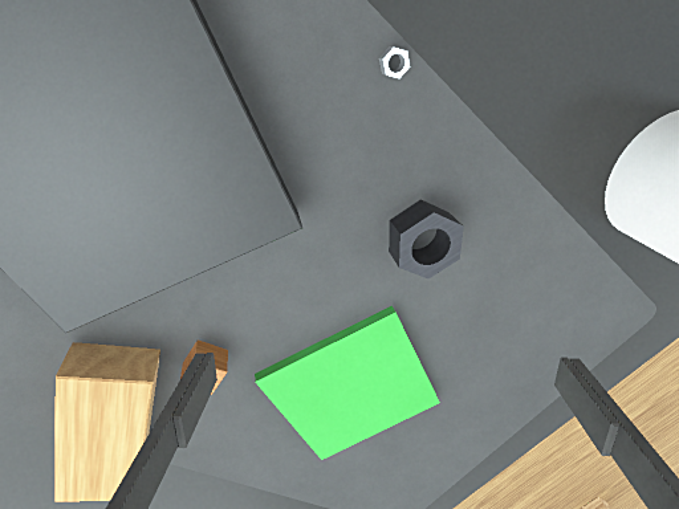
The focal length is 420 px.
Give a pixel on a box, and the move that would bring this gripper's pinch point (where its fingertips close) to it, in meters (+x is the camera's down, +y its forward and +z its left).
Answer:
[125,155], offset (-0.077, 0.060, 0.107)

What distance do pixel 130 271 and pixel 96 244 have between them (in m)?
0.020

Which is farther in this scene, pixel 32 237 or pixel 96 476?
pixel 96 476

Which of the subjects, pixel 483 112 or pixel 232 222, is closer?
pixel 232 222

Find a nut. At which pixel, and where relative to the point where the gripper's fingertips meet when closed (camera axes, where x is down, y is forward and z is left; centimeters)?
(431, 252), offset (-3.5, 13.8, -4.4)

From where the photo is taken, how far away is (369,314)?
288mm

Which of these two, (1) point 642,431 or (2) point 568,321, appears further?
(1) point 642,431

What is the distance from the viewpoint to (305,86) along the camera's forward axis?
8.23 inches

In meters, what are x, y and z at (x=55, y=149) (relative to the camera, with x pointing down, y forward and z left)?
(-0.044, 0.177, 0.120)

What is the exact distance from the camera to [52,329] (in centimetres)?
24.5

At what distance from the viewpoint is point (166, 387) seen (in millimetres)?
283

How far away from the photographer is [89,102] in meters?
0.172

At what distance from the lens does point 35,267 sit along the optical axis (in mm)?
200

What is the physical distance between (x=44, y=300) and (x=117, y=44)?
0.128 m

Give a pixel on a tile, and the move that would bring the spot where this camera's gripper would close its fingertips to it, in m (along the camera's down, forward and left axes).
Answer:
[350, 385], offset (0.061, 0.182, 0.005)

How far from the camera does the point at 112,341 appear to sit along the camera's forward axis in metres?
0.257

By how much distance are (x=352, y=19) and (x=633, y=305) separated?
1.018 ft

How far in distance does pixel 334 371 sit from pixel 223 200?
15.3cm

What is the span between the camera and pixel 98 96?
0.171 meters

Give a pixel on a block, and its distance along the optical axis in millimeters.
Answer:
(101, 416), 245 millimeters

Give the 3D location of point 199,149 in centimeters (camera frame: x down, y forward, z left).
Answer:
(-4.7, 18.9, 6.3)
